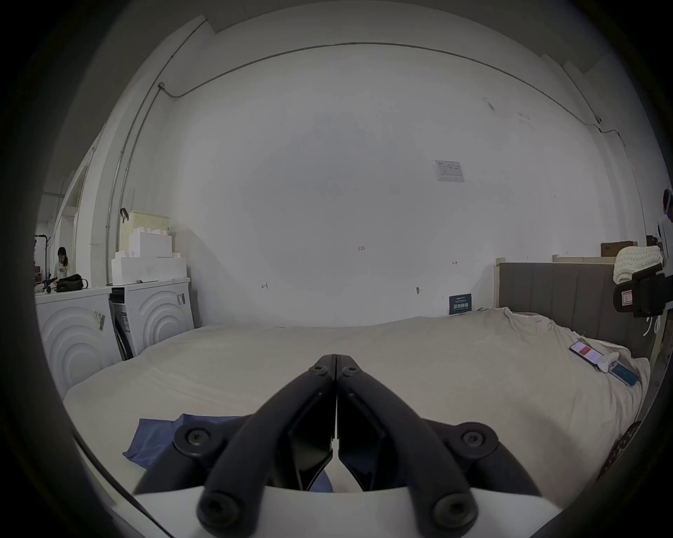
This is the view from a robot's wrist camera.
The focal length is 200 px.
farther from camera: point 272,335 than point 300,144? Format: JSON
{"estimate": false}

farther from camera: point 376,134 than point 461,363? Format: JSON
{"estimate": true}

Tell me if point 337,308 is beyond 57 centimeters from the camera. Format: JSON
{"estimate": true}

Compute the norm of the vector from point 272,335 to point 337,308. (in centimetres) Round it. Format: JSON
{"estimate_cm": 42}

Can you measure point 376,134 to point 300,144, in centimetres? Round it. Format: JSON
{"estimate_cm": 54}

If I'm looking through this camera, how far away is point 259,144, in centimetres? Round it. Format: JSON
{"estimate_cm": 123}

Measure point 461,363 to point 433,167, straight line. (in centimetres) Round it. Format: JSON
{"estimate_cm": 121}

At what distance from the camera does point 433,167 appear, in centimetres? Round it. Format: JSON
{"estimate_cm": 114}

